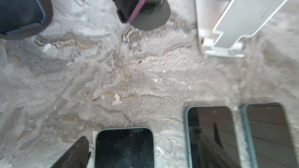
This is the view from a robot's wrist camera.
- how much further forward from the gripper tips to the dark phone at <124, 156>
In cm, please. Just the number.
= 3.8
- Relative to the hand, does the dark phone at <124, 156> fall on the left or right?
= left
